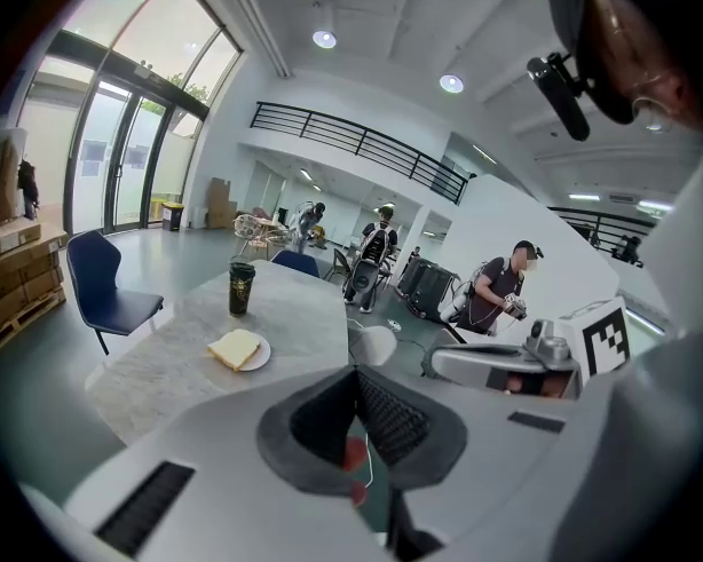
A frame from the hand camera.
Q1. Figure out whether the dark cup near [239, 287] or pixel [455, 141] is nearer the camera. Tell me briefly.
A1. The dark cup near [239, 287], I think.

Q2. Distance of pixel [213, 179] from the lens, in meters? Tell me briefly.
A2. Maybe 2.96 meters.

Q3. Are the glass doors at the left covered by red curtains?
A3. No, there are no red curtains over the glass doors.

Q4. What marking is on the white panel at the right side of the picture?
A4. It has a black and white square marker pattern, like a printed tag.

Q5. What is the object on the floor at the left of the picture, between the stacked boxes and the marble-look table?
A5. A dark blue chair

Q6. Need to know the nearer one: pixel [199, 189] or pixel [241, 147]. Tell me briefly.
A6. Pixel [199, 189] is closest.

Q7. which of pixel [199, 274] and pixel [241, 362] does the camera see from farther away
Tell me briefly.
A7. Pixel [199, 274], by depth.

